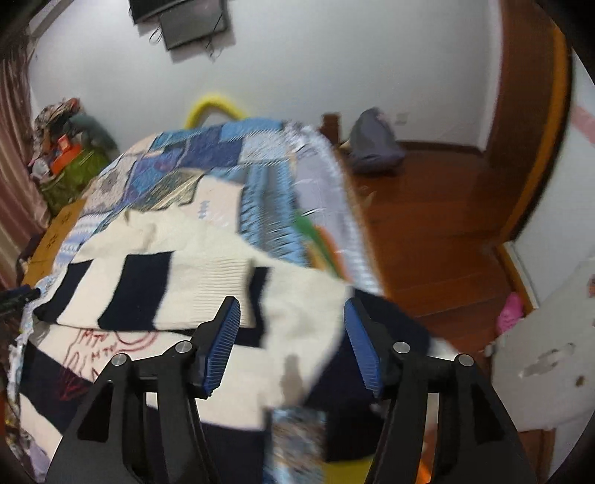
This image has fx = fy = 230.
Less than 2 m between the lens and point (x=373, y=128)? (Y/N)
Y
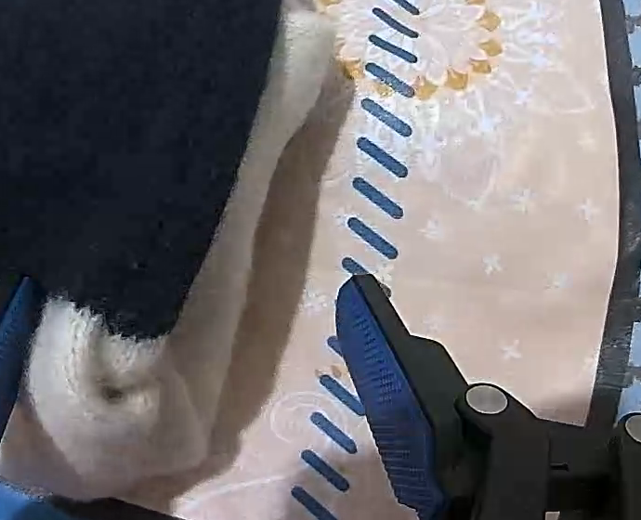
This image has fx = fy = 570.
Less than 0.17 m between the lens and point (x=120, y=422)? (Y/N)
Y
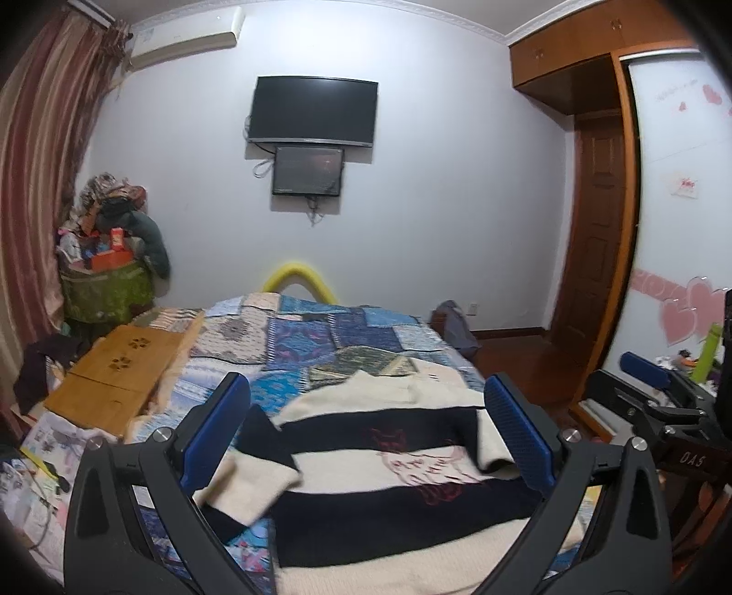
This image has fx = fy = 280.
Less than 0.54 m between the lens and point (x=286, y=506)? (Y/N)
Y
